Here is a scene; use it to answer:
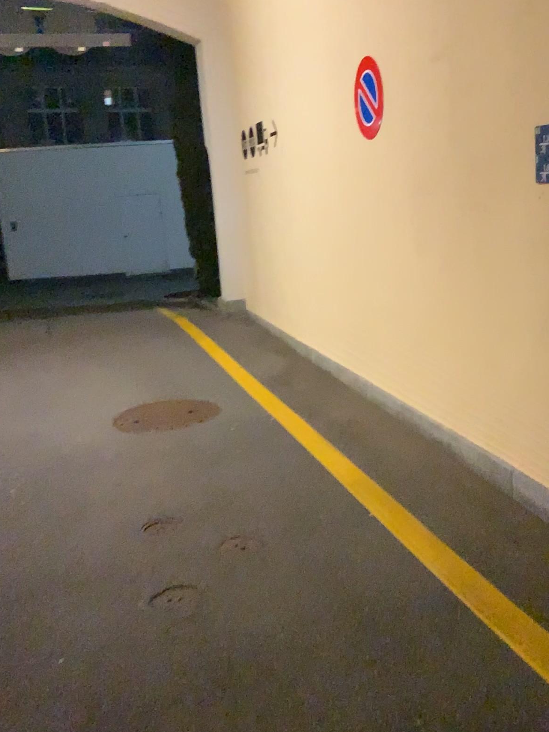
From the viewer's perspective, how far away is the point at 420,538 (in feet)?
10.4

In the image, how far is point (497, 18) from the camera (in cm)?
308

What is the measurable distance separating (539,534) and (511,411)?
0.63 m

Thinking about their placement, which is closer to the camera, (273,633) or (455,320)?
(273,633)

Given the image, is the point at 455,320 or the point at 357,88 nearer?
the point at 455,320

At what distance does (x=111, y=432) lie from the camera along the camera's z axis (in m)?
4.96

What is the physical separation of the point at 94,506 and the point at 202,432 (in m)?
1.10

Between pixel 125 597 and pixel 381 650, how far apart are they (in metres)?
1.03

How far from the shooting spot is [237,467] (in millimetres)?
4158

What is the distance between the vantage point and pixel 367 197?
493 centimetres

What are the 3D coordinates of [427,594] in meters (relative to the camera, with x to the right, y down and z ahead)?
(0.56, 0.83, 2.76)

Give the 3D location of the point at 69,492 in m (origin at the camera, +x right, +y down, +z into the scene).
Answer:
(-1.09, 0.67, 4.04)

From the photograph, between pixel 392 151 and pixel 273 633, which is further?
pixel 392 151

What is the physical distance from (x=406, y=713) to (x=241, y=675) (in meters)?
0.53

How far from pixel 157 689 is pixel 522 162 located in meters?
2.45

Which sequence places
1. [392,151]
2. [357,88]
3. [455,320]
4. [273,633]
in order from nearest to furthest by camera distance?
[273,633], [455,320], [392,151], [357,88]

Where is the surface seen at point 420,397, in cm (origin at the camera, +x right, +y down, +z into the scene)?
(89, 19, 456)

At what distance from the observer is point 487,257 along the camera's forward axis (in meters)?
3.52

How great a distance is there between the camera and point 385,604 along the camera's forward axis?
2718 millimetres

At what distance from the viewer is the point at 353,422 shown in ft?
15.5

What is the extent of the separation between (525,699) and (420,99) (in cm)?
296

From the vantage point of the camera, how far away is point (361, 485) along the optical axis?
12.4 ft

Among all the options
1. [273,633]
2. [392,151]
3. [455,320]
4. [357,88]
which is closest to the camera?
[273,633]
